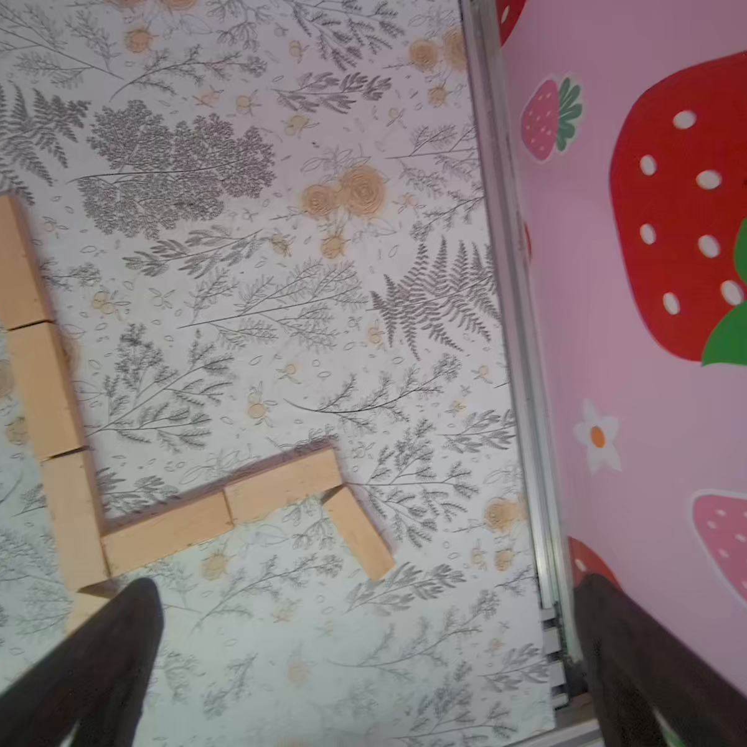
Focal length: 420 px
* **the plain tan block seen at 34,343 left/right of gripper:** left
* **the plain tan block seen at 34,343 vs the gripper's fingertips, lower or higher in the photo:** higher
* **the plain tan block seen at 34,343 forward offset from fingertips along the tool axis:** 9 inches
